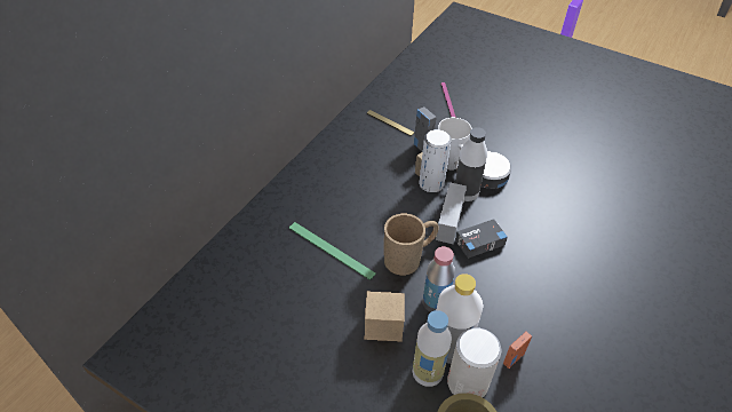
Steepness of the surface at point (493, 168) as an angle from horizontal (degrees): 0
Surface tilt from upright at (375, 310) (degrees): 90
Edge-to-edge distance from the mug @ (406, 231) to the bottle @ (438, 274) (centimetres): 5
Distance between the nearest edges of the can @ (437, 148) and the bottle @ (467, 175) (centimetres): 2
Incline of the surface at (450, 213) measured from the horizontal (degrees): 0
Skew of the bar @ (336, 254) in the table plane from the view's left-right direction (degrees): 38
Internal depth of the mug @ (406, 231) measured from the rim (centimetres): 9
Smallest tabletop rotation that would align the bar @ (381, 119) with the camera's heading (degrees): 53
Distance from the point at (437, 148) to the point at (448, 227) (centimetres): 16
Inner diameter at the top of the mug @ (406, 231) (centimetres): 7
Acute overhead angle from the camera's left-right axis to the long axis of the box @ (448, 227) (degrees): 74
